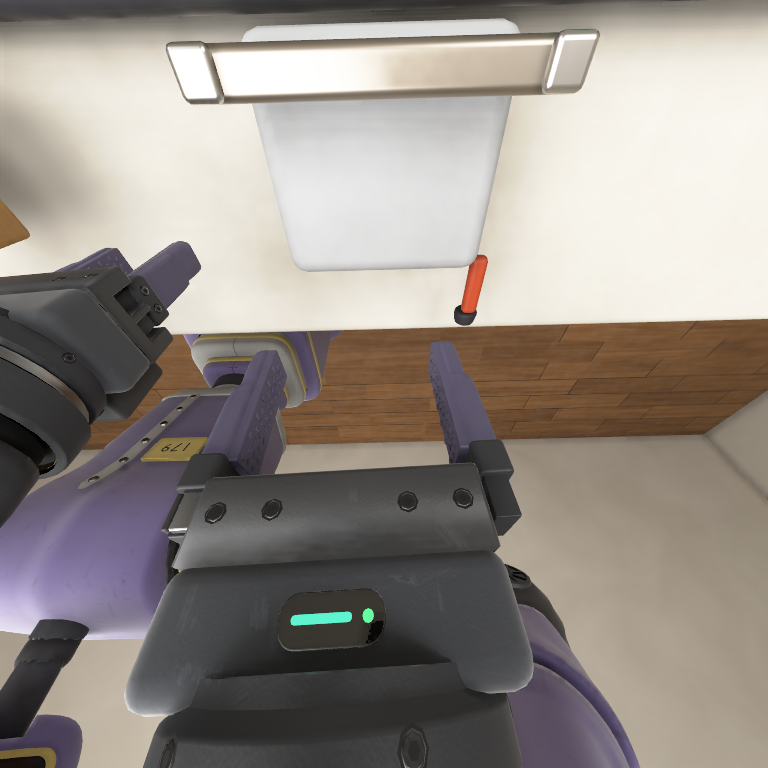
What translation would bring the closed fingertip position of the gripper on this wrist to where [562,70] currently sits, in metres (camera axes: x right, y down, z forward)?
(0.072, -0.092, -0.039)

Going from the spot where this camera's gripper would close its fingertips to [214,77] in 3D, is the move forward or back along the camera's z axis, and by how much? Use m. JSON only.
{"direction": "back", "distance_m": 0.039}

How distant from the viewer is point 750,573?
1284mm

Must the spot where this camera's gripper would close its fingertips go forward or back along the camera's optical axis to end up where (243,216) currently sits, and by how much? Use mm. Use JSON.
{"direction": "forward", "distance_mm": 89}

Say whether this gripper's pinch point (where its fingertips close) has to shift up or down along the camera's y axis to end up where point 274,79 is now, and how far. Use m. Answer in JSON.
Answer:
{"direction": "up", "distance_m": 0.092}

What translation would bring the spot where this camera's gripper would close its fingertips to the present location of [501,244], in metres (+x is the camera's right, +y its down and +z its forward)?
(0.115, -0.109, 0.108)

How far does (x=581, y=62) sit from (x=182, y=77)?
0.429 ft

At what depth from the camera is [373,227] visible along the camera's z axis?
0.511 feet

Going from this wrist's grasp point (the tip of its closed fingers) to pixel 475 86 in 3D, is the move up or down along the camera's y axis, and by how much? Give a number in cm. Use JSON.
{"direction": "up", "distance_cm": 9.2}

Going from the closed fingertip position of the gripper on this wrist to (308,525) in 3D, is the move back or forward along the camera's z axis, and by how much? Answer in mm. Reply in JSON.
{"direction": "back", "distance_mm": 69}

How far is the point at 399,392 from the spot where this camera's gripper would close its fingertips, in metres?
1.345

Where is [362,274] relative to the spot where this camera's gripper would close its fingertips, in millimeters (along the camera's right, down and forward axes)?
(-7, -90, 125)

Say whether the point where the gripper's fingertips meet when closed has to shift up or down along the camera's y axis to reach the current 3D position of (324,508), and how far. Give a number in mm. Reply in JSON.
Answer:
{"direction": "down", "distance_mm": 40}

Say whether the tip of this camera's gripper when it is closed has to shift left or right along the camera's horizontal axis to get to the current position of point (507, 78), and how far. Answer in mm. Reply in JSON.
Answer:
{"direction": "right", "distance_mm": 56}

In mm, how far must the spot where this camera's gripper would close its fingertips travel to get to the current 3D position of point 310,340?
516

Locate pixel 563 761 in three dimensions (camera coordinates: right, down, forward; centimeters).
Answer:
(5.8, 12.3, 8.9)

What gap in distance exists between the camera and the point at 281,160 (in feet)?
0.439

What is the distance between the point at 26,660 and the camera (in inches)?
8.63
